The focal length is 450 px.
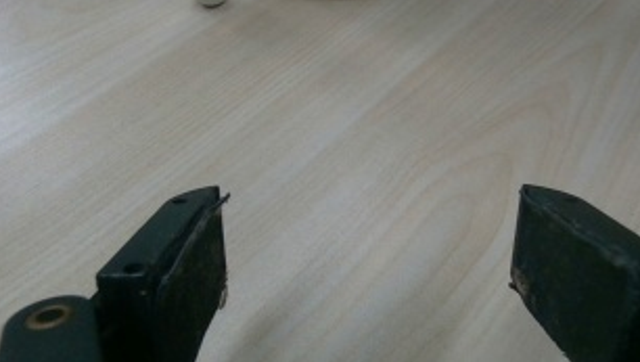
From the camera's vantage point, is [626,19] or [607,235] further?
[626,19]

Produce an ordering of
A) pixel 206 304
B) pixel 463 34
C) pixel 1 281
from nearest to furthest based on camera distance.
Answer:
pixel 206 304
pixel 1 281
pixel 463 34

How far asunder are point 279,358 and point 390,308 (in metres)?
0.032

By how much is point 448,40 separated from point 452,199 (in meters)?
0.078

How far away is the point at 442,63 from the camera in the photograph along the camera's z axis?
6.99 inches

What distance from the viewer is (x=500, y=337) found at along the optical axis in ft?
0.386

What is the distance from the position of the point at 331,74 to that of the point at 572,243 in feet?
0.393

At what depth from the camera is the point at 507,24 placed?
19.3 cm

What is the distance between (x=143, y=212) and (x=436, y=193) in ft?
0.302

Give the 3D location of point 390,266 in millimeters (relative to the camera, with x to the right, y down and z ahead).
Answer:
(20, 25, 130)

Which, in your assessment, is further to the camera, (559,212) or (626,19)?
(626,19)

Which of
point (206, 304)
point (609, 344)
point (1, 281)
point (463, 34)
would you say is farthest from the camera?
point (463, 34)

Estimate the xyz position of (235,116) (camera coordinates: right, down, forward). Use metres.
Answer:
(-0.030, -0.023, 0.164)

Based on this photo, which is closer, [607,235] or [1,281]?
[607,235]

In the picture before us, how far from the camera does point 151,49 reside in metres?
0.185

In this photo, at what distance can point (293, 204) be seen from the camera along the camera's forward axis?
0.468 ft

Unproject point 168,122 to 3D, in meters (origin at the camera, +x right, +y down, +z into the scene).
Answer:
(-0.054, -0.021, 0.163)

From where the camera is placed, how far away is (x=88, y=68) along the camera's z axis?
0.180 metres

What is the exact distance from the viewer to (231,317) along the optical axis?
0.122 meters

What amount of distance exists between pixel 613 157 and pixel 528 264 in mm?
90

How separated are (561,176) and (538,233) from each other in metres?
0.075

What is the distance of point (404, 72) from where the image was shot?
0.575ft

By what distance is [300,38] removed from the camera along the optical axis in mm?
188
